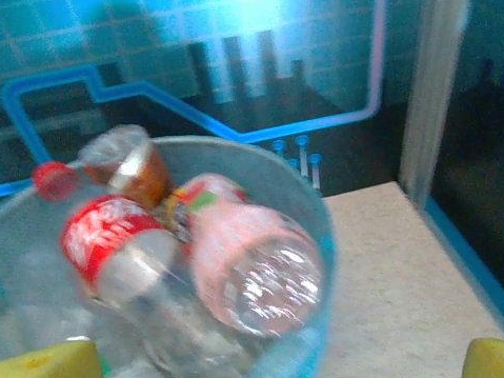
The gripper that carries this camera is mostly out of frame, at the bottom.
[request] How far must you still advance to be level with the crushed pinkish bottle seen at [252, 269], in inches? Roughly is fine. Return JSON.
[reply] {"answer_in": 4}
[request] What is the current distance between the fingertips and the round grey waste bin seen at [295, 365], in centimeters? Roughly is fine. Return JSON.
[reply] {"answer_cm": 13}
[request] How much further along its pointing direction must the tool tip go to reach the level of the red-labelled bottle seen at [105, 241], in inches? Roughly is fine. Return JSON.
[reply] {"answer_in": 6}
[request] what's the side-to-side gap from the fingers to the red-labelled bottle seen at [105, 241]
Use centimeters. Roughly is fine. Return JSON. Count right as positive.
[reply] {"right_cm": -11}
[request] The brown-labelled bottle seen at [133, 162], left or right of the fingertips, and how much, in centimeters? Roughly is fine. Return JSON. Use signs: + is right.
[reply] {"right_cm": -11}
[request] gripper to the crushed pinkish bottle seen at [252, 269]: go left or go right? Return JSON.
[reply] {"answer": "left"}
